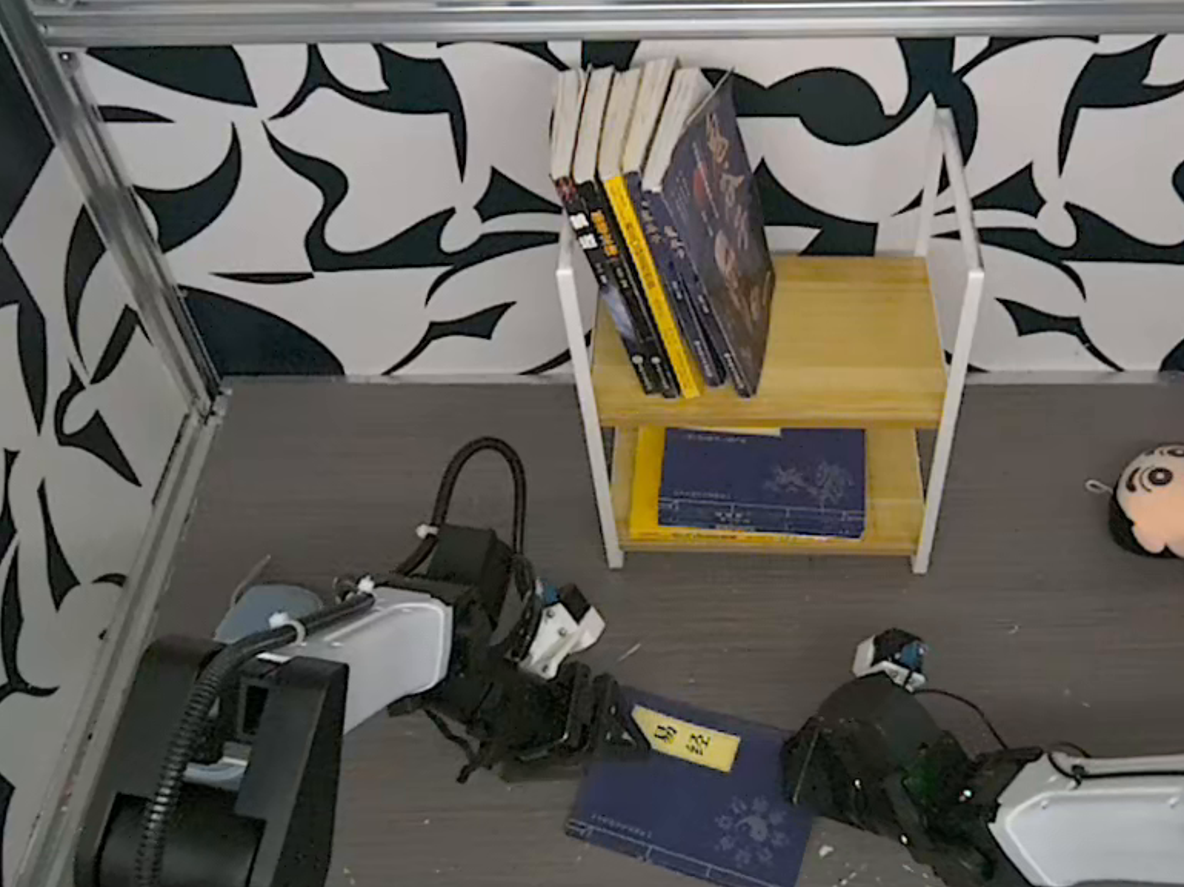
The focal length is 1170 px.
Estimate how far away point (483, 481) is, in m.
0.890
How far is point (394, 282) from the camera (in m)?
1.195
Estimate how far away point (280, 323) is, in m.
1.226
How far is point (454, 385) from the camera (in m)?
1.228
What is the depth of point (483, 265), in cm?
117.9
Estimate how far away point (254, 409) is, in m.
1.267
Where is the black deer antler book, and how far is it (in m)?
(634, 295), 0.860 m
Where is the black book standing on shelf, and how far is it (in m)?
(574, 194), 0.798 m
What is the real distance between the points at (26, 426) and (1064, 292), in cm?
99.1
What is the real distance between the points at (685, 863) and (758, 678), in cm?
17.7
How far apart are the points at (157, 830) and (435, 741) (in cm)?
35.7
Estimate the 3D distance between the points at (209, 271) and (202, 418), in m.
0.176
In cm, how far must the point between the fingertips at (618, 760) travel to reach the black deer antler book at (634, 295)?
36.6
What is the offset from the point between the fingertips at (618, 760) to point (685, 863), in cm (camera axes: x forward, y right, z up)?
-2.8, 5.3, -7.4
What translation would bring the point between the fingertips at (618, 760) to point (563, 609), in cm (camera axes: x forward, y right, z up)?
-1.3, -4.3, 12.2
